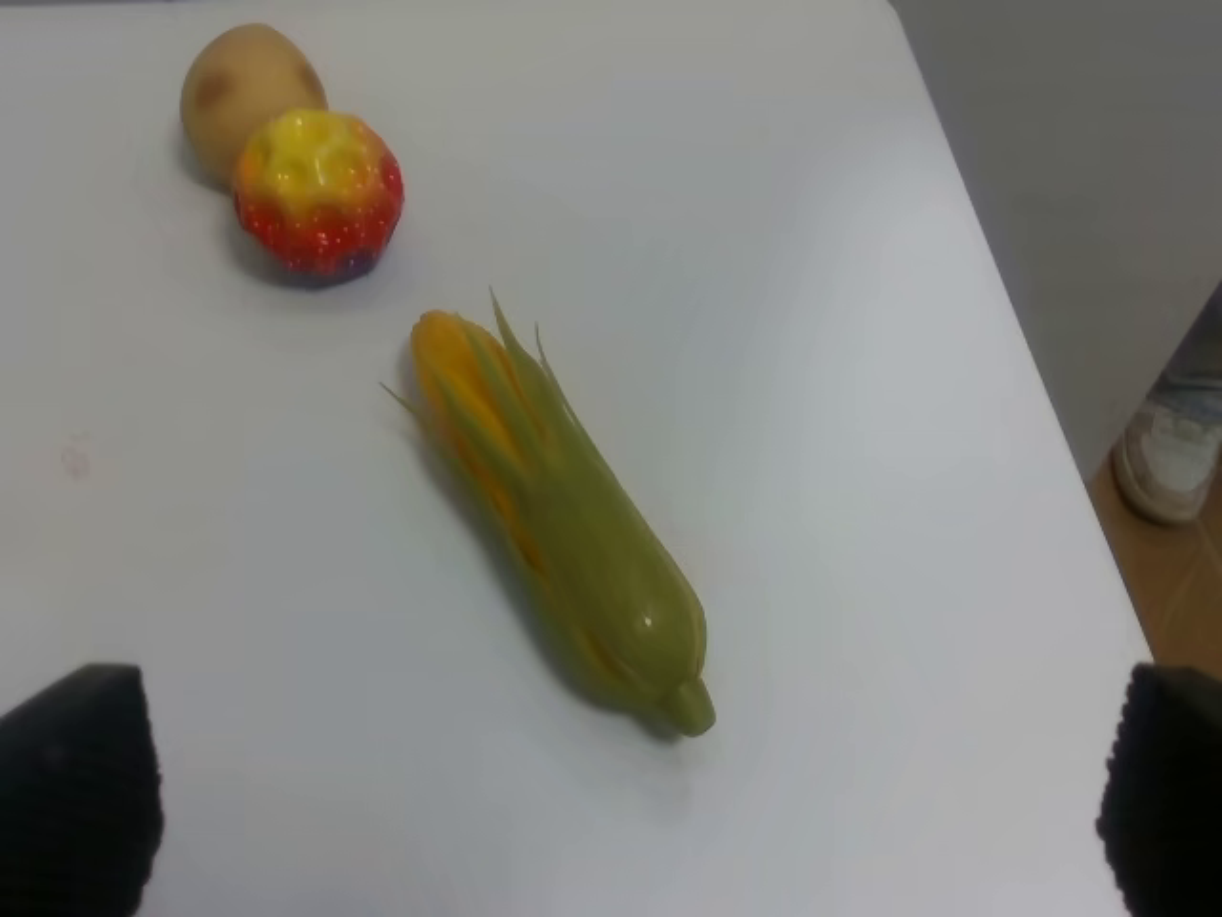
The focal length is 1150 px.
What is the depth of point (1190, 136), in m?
0.862
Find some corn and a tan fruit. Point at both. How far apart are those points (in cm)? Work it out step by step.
Corn: pixel (621, 612), depth ≈ 36.2 cm
Tan fruit: pixel (252, 75), depth ≈ 48.9 cm
Offset in the image plane ≈ 26.1 cm
Depth offset = 48.9 - 36.2 = 12.7 cm
Distance = √(offset in the image plane² + depth offset²) = √(26.1² + 12.7²) = 29.0 cm
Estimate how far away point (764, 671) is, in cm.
39.6
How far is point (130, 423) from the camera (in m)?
0.450
